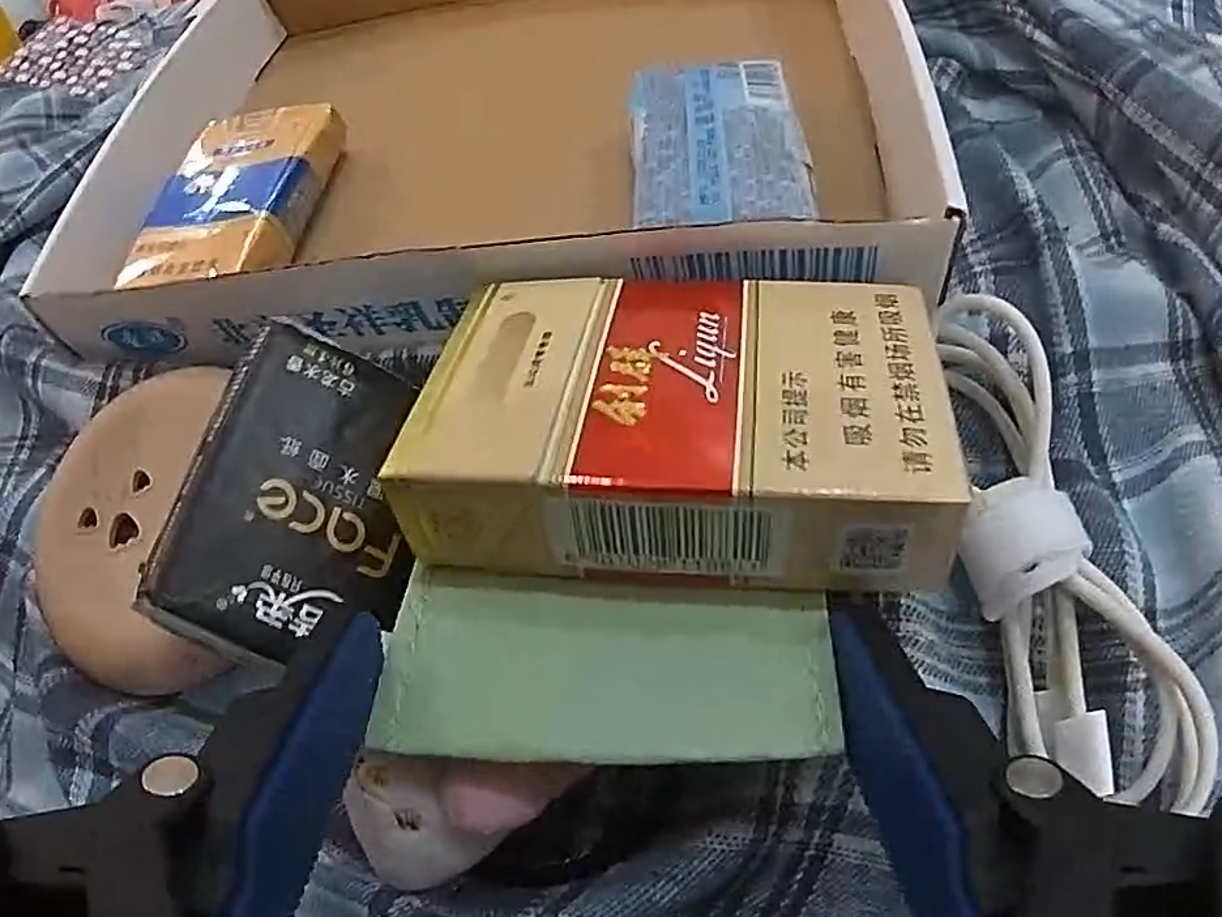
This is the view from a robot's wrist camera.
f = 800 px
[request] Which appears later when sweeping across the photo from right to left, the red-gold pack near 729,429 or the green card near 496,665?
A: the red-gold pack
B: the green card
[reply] B
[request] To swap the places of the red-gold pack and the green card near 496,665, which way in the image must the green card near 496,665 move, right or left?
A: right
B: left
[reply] A
